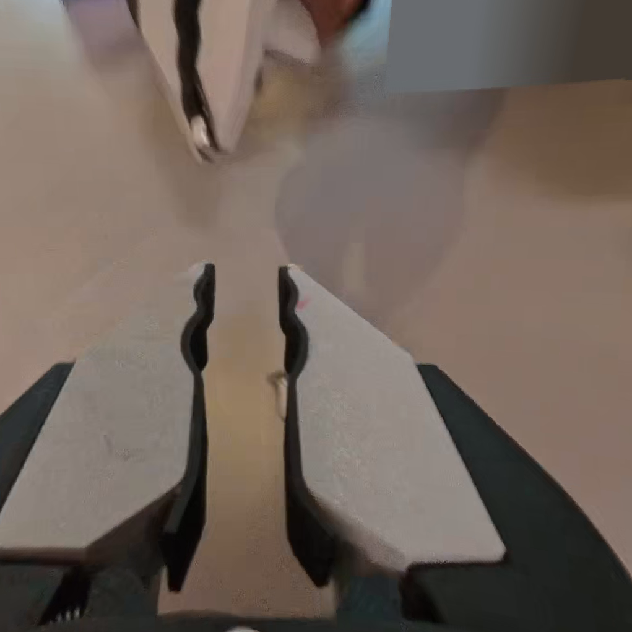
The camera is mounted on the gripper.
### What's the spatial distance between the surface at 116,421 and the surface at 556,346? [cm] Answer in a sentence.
The surface at 556,346 lies at a distance from the surface at 116,421 of about 19.8 cm.

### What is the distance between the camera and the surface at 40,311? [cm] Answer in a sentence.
Measured from the camera, the surface at 40,311 is 27.5 cm away.

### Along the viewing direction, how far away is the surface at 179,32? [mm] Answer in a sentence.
The surface at 179,32 is at a depth of 173 mm.

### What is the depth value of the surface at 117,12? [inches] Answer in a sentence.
The distance between the lens and the surface at 117,12 is 16.7 in.

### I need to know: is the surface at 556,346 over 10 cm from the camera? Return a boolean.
true

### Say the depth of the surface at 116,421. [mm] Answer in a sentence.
The distance between the lens and the surface at 116,421 is 78 mm.

